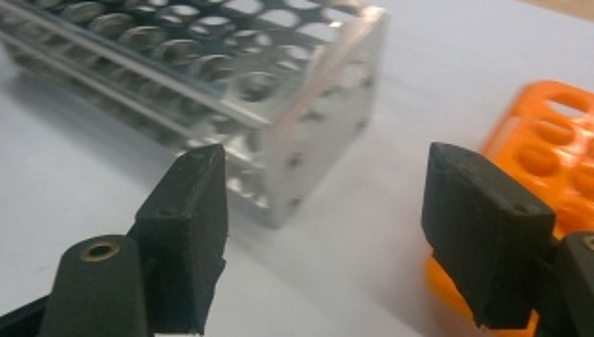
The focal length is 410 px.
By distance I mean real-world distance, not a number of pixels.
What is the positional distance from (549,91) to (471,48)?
0.12 meters

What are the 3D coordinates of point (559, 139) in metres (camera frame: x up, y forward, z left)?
(0.013, 0.185, -0.118)

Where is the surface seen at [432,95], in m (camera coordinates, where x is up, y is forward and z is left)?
(0.049, 0.278, -0.091)

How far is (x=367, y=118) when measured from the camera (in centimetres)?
25.6

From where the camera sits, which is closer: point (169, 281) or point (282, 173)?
point (169, 281)

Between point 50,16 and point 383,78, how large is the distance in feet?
0.68

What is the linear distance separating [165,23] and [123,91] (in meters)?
0.04

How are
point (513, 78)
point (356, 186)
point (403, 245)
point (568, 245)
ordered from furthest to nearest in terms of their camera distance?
point (513, 78) → point (356, 186) → point (403, 245) → point (568, 245)

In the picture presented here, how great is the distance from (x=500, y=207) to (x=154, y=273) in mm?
65

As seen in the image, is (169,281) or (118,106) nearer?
(169,281)

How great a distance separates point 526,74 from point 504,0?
0.10 metres

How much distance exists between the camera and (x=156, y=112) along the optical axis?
0.21m

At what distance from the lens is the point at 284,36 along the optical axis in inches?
7.68

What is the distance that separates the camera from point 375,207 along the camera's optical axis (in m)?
0.22

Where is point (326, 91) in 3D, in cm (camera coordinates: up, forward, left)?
(3.5, 19.0, -1.3)

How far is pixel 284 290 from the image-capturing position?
0.623 feet

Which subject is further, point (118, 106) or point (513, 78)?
point (513, 78)

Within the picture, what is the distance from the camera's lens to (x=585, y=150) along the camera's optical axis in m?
0.18

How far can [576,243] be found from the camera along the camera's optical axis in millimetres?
70

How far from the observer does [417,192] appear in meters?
0.23

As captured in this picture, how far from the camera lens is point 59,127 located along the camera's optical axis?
267 mm

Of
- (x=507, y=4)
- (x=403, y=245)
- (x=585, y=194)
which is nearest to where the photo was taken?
(x=585, y=194)

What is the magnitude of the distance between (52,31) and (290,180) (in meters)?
0.17
